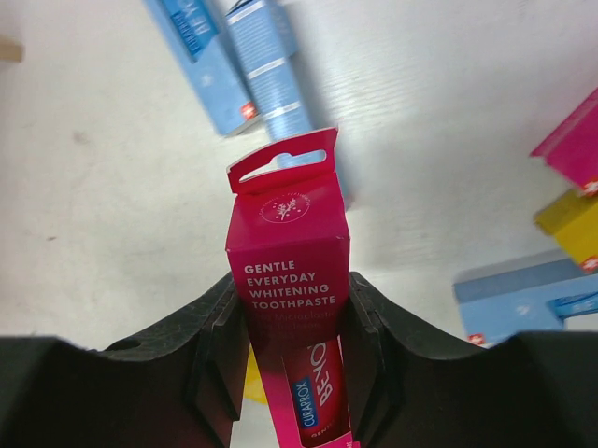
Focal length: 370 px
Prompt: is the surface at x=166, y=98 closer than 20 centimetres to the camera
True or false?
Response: false

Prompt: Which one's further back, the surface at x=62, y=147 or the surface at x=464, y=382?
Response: the surface at x=62, y=147

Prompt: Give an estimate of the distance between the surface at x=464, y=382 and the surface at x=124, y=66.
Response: 36.5 centimetres

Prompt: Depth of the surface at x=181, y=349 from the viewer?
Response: 6.8 centimetres

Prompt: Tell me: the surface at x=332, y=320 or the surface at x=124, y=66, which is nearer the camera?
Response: the surface at x=332, y=320

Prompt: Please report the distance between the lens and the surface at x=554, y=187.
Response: 25.5 centimetres

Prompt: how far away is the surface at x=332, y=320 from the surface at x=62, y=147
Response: 37.1 centimetres

